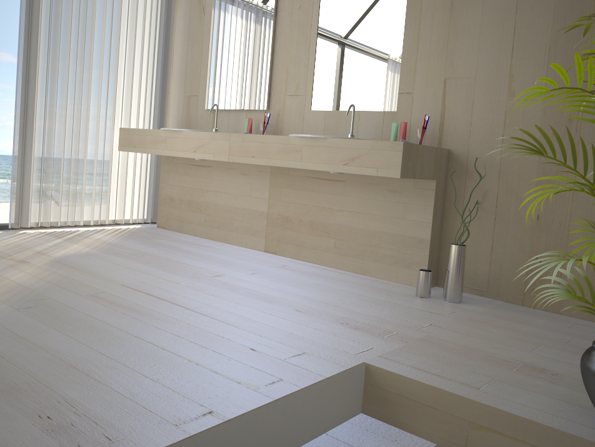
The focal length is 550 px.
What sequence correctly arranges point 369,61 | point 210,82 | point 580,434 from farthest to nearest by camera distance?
point 210,82 → point 369,61 → point 580,434

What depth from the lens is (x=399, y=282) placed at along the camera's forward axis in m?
3.13

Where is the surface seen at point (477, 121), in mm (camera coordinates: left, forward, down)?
(-968, 2943, -547)

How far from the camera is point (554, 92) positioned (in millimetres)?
2688

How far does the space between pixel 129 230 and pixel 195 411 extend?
3059mm

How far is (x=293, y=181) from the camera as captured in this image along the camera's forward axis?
360cm

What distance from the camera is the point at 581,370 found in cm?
154

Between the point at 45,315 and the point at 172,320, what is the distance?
457 mm

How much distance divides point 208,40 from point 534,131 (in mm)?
2616

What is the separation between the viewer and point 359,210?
329cm

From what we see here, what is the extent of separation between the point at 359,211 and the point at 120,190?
206cm

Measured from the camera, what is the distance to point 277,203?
3.70m

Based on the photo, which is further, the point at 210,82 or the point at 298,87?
the point at 210,82

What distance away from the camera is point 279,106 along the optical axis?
12.6 feet

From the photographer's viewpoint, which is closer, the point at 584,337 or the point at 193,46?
the point at 584,337

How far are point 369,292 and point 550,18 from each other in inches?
64.6

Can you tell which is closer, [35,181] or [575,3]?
[575,3]

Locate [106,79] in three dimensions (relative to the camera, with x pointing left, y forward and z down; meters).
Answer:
(1.42, 4.08, -1.07)

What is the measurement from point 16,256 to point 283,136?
1588 mm

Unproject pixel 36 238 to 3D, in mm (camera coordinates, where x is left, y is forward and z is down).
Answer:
(1688, 3616, 93)

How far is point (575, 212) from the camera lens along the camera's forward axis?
8.72 feet

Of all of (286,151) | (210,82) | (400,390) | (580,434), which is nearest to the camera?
(580,434)

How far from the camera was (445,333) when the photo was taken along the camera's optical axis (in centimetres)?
225
